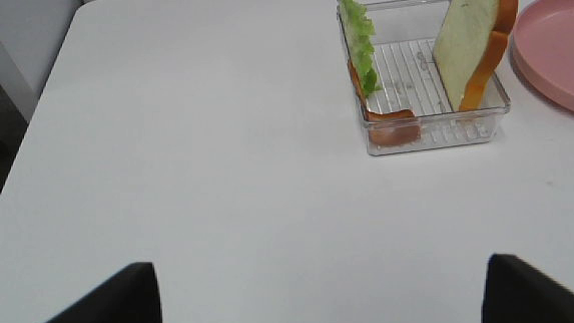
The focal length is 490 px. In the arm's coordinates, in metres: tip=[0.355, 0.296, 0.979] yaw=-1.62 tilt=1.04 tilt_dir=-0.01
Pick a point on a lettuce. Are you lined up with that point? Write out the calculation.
Lettuce: pixel (358, 39)
Where the gripper would land, going straight down: below the image
Gap right in the image ≈ 0.032 m
Gap up in the image ≈ 0.343 m
Image right, in the arm's axes = (cos(yaw), sin(yaw)) = (cos(-1.62), sin(-1.62)) = (-0.049, -0.999)
Image up, in the arm's axes = (-sin(yaw), cos(yaw)) = (0.999, -0.049)
Move = gap right * image right + gap up * image up = 0.032 * (-0.049, -0.999) + 0.343 * (0.999, -0.049) = (0.341, -0.049) m
New position = tip + move = (0.355, 0.296) + (0.341, -0.049) = (0.696, 0.247) m
Length of the move = sqrt(0.341^2 + (-0.049)^2) = 0.345 m
Lined up (within 0.02 m)? 0.345 >= 0.02, so no
